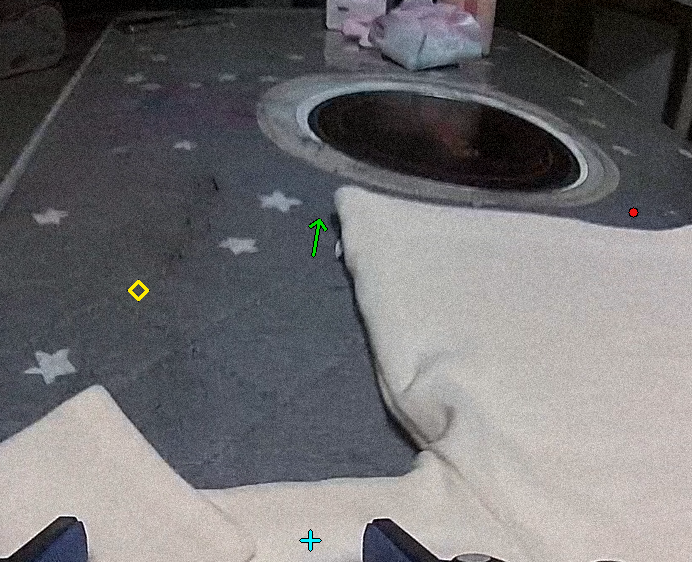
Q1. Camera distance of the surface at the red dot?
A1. 44.2 centimetres

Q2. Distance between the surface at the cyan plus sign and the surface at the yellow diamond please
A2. 16.4 centimetres

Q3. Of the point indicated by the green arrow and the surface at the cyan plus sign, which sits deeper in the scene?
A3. The point indicated by the green arrow

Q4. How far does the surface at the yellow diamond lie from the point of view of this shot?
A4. 29.3 centimetres

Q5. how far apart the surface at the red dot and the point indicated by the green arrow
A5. 24.8 centimetres

